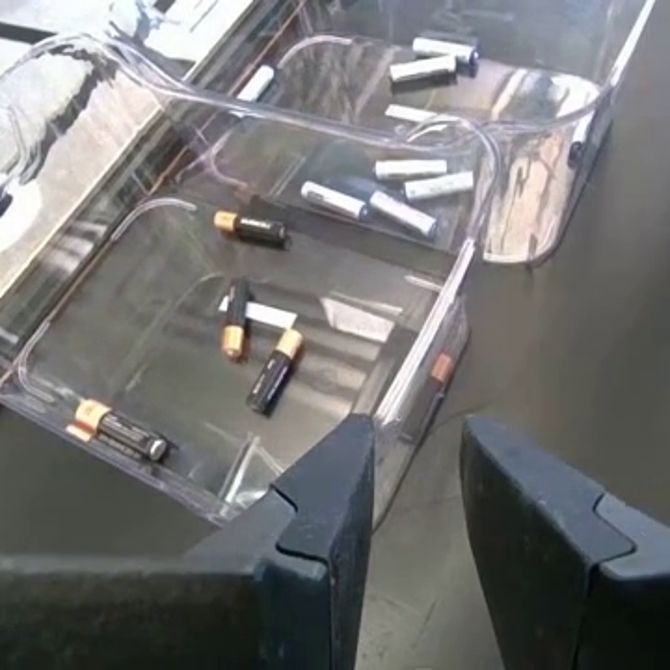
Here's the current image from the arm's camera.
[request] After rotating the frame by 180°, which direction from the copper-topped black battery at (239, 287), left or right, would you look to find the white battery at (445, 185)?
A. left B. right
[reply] A.
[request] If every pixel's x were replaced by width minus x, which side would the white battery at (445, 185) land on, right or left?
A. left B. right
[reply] A.
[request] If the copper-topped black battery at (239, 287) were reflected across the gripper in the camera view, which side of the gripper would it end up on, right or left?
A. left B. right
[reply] B.
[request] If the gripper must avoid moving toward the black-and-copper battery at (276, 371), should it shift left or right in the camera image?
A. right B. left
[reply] A.
